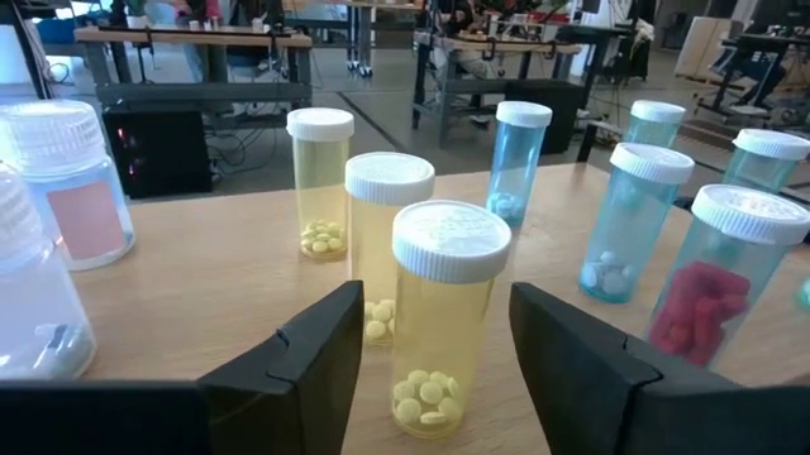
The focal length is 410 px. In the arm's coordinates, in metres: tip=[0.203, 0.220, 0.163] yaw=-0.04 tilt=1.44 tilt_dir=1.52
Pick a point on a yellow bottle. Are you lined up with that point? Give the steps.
Yellow bottle: at (389, 177)
Going straight down, the gripper lands at: (445, 302)
Offset right in the picture ≈ -0.017 m
Offset up in the picture ≈ 0.020 m
Picture right, in the arm's axes = (cos(yaw), sin(yaw)) = (cos(-0.04), sin(-0.04)) = (0.999, -0.040)
Picture up, in the arm's axes = (-sin(yaw), cos(yaw)) = (0.040, 0.999)
Move = offset right · picture right + offset up · picture up = -0.017 · (0.999, -0.040) + 0.020 · (0.040, 0.999) = (-0.016, 0.021) m
Goal = tip + move = (0.203, 0.220) + (-0.016, 0.021) = (0.187, 0.241) m
Length of the move = √((-0.016)² + 0.021²) = 0.026 m
Lined up (within 0.02 m)? 0.026 ≥ 0.02, so no
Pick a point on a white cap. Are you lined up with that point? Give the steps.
White cap: at (451, 235)
Going straight down, the gripper lands at: (445, 302)
Offset right in the picture ≈ -0.002 m
Offset up in the picture ≈ -0.010 m, ignoring height (the point only appears above the landing spot because of the viewpoint)
Picture right, in the arm's axes = (cos(yaw), sin(yaw)) = (cos(-0.04), sin(-0.04)) = (0.999, -0.040)
Picture up, in the arm's axes = (-sin(yaw), cos(yaw)) = (0.040, 0.999)
Move = offset right · picture right + offset up · picture up = -0.002 · (0.999, -0.040) + (-0.010) · (0.040, 0.999) = (-0.002, -0.010) m
Goal = tip + move = (0.203, 0.220) + (-0.002, -0.010) = (0.201, 0.210) m
Length of the move = √((-0.002)² + (-0.010)²) = 0.010 m
Lined up (within 0.02 m)? 0.010 < 0.02, so yes
